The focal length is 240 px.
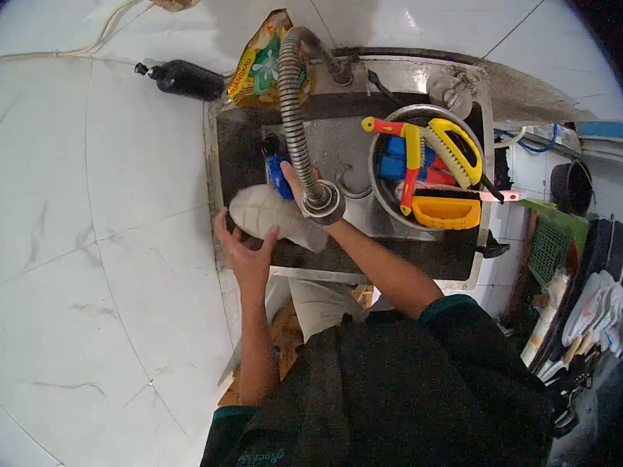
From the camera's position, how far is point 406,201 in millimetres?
374

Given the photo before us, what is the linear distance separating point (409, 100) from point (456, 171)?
0.542 ft

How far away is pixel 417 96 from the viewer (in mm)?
361

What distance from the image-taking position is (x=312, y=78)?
37.2 centimetres

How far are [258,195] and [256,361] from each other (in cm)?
29.3

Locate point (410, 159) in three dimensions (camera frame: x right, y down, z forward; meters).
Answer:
(0.166, -0.122, 0.360)

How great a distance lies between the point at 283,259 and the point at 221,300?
209 millimetres

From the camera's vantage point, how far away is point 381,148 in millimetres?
379

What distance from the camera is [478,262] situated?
404 mm

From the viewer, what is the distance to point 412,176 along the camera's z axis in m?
0.360

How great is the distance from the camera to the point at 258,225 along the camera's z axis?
0.414 meters

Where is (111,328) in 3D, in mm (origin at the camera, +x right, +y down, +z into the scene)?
(-333, 160, 274)

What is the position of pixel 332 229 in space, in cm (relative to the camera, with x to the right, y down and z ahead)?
(3.6, -0.7, 41.3)

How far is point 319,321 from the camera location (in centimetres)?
54.2

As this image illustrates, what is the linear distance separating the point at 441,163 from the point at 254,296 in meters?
0.398

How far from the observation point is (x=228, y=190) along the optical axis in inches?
20.38
